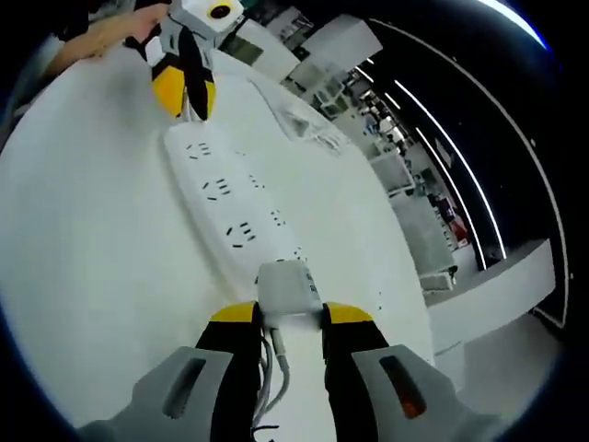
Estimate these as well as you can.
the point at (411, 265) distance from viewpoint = 0.73 m
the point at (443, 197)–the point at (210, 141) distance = 4.95 m
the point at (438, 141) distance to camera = 3.50 m
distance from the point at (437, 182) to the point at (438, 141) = 1.05 m
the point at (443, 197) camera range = 3.57 m
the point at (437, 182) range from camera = 3.67 m
